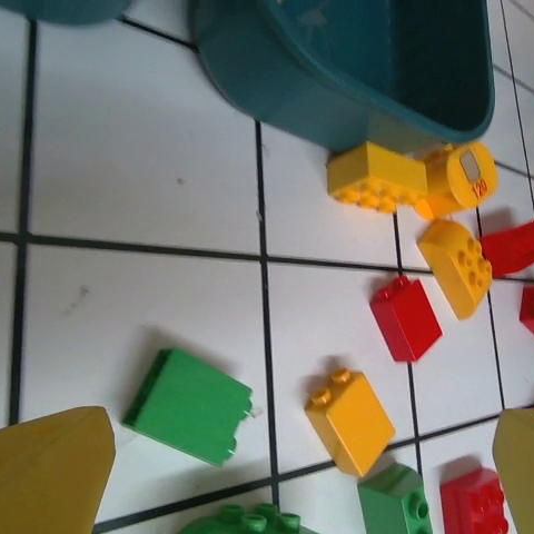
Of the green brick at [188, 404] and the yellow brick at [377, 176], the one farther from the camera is the yellow brick.
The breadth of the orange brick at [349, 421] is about 3.5 centimeters.
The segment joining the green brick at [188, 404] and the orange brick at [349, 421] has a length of 8.2 centimeters.
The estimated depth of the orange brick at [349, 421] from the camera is 20.6 centimeters.
